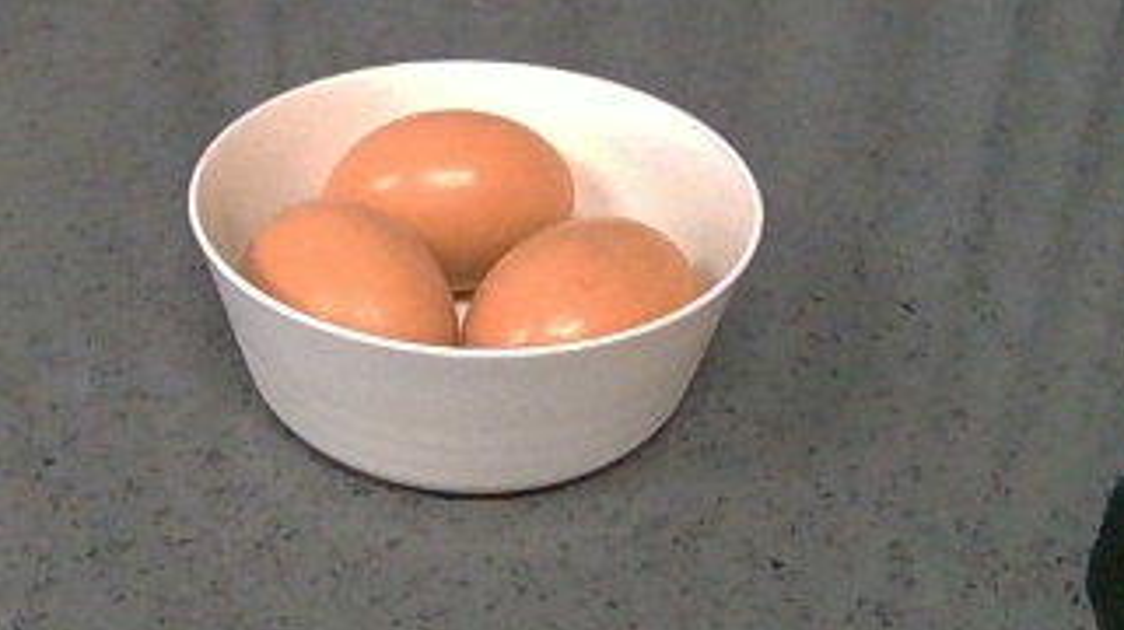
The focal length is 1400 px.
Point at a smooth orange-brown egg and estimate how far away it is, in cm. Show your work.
Position in the image: (586, 278)
Edge pixels: (470, 306), (681, 254)
Span in the image = √((681 - 470)² + (306 - 254)²) = 217 px
Physical span ≈ 4.4 cm
Depth = focal length × physical span / span in the image = 1400 × 4.4 / 217 = 28.4 cm
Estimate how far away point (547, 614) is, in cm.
25.1
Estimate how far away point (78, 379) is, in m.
0.310
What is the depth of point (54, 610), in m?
0.251
